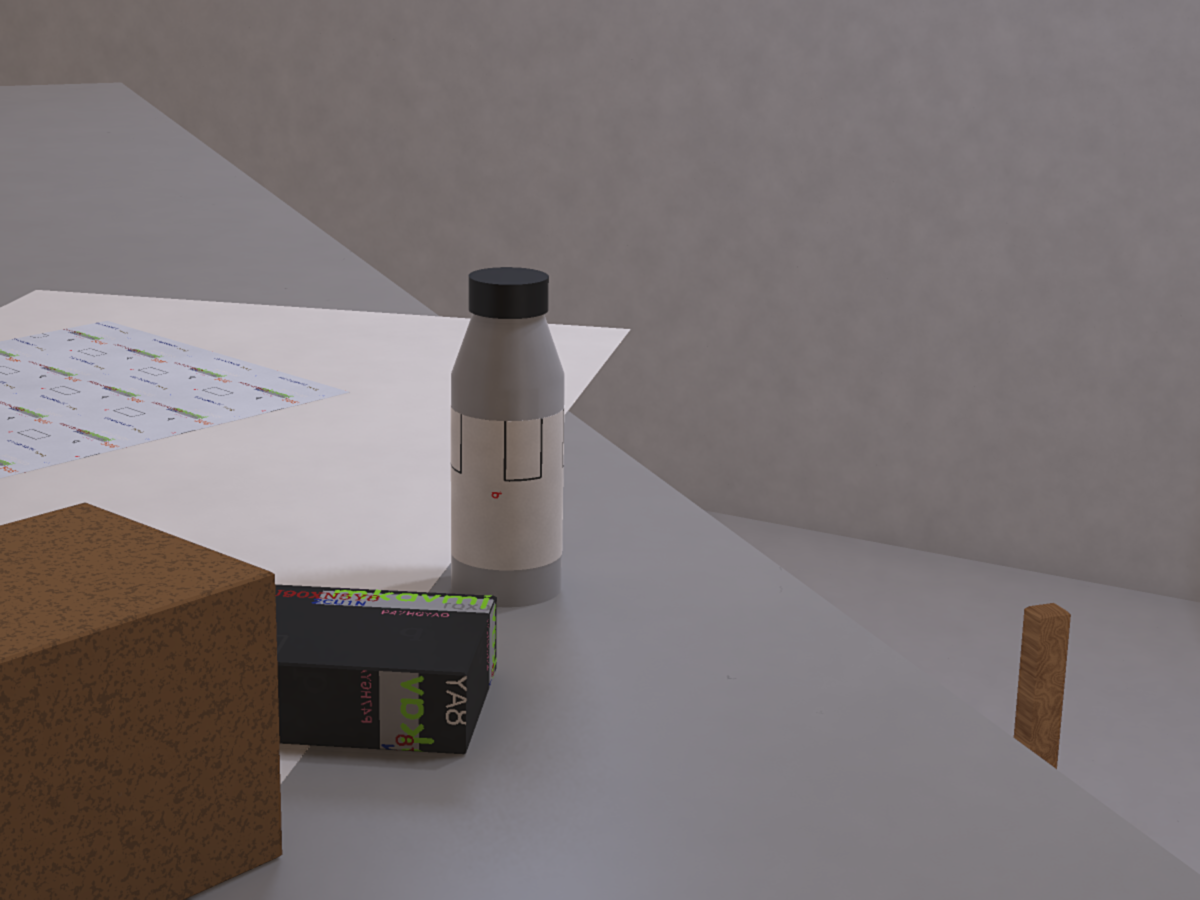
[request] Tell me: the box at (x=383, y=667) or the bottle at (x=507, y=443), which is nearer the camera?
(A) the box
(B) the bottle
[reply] (A)
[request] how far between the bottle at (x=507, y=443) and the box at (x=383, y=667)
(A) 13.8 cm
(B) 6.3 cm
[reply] (A)
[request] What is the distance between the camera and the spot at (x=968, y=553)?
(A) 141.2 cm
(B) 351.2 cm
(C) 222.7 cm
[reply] (B)
